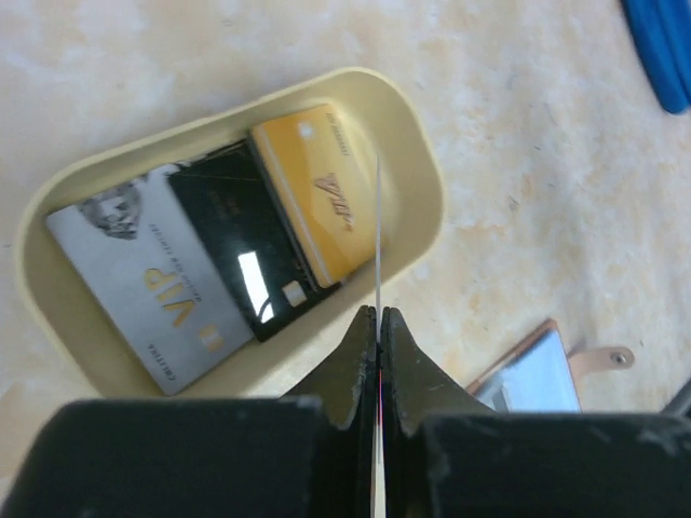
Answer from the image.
### Would the spot at (11, 149) be more than 340 millimetres from the camera in this shot? Return a boolean.
False

### What is the distance between the spot at (344, 135) and the spot at (635, 259), measured point to point? Use a full sentence.
Between the spot at (344, 135) and the spot at (635, 259), the distance is 370 millimetres.

### Quick one: depth of the spot at (344, 135)? Use a full sentence.
From where the picture was taken, the spot at (344, 135) is about 263 millimetres away.

### Of the spot at (568, 384) and the spot at (635, 259), which is a longer way from the camera? Use a full sentence.
Comparing how far the spot at (568, 384) and the spot at (635, 259) are from the camera, the farther is the spot at (635, 259).

